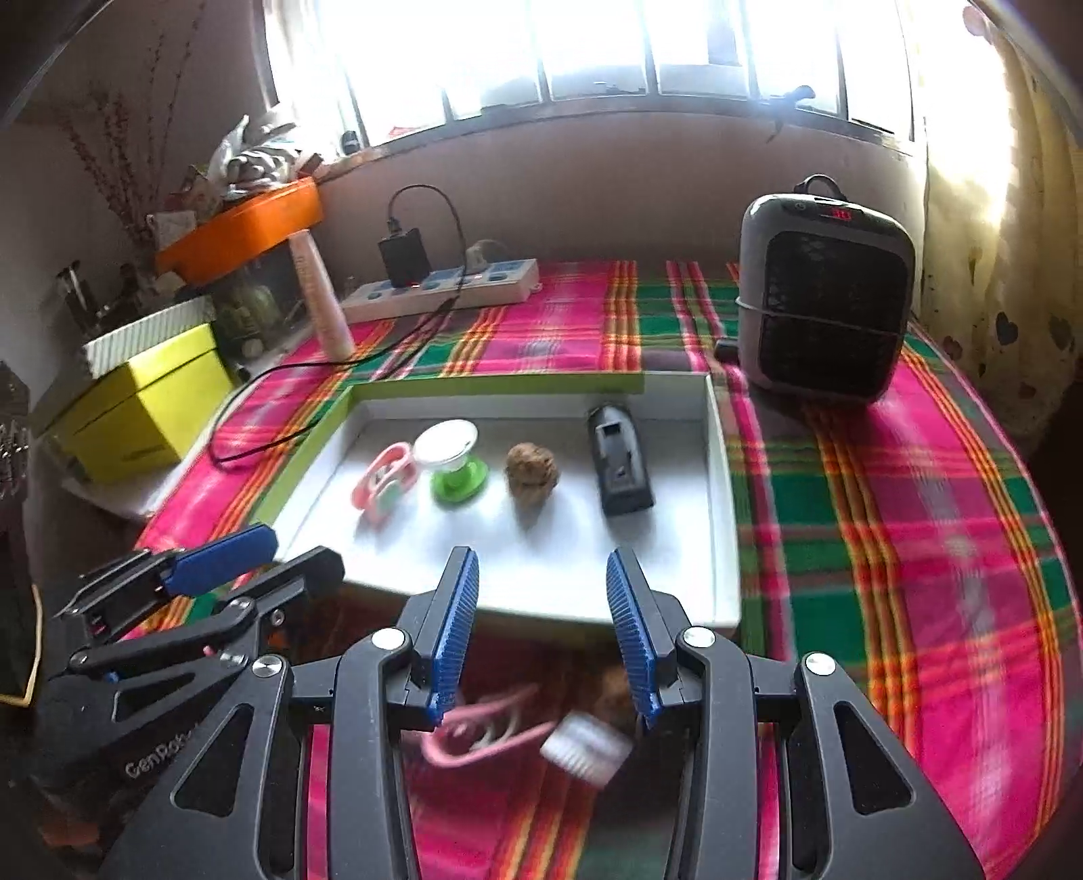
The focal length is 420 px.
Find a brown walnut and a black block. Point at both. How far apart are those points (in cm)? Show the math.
Brown walnut: pixel (532, 470), depth ≈ 20.4 cm
Black block: pixel (618, 466), depth ≈ 20.2 cm
Offset in the image plane ≈ 4.2 cm
Depth offset = 20.4 - 20.2 = 0.2 cm
Straight-line distance = √(offset in the image plane² + depth offset²) = √(4.2² + 0.2²) = 4.2 cm
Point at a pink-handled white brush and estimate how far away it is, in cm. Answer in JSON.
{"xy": [587, 749], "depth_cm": 10.9}
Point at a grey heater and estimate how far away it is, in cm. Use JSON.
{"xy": [822, 298], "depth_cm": 18.8}
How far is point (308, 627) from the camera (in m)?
0.181
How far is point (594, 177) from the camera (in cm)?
45.1
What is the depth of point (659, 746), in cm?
12.3
